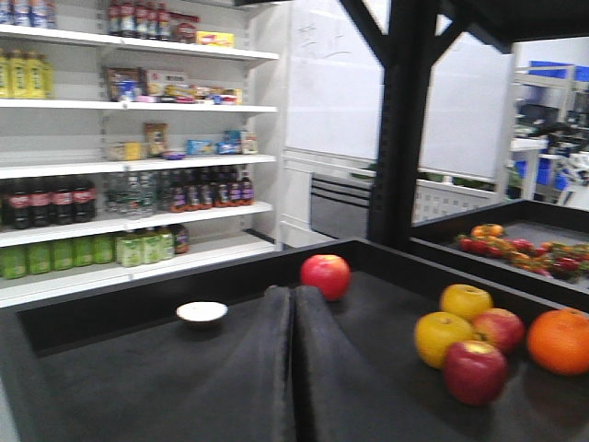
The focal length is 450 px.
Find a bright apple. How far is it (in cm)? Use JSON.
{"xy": [475, 367], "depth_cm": 56.7}
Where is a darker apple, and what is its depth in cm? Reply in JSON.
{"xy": [498, 327], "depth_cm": 68.7}
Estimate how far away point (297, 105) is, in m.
2.253
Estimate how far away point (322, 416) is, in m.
0.065
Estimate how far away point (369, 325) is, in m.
0.787
